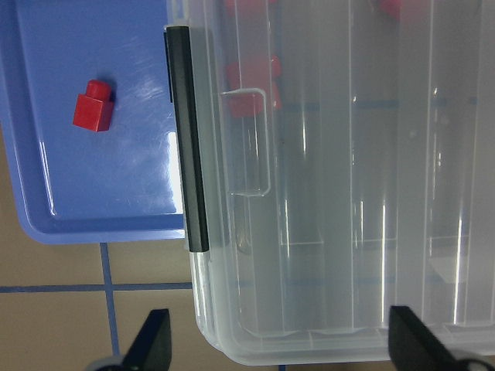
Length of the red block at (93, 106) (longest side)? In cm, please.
5.6 cm
